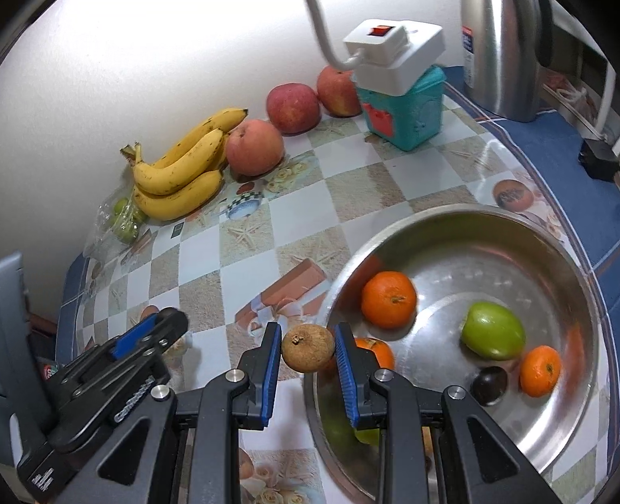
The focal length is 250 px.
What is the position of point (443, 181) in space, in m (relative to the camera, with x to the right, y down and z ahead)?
(0.132, -0.071, 0.210)

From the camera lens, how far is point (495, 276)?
0.516 feet

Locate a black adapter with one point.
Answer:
(600,158)

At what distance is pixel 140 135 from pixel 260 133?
27.0cm

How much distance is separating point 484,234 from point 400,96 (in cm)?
13.8

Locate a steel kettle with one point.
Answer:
(502, 52)

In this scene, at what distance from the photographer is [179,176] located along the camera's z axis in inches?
10.99

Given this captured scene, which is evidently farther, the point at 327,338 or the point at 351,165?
the point at 351,165

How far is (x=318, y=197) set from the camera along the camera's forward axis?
0.249 meters

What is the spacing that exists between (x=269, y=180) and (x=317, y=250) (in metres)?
0.121

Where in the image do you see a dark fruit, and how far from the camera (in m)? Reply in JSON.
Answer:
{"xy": [489, 386], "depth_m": 0.110}

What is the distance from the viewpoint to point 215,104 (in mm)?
325

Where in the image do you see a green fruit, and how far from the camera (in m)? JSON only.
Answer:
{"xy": [492, 329], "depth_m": 0.119}

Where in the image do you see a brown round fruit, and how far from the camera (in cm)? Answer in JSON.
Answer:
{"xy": [307, 348], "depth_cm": 10.8}

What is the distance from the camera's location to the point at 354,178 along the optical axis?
0.804 feet

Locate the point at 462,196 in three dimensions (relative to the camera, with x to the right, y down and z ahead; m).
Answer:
(0.144, -0.054, 0.196)

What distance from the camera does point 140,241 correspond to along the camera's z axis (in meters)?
0.353

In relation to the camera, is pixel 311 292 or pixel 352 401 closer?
pixel 352 401

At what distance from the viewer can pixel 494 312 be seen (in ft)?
0.402

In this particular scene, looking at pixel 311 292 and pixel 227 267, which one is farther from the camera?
pixel 227 267

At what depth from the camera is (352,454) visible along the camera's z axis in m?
0.123

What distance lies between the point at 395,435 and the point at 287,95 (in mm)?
342

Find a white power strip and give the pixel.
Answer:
(395, 43)
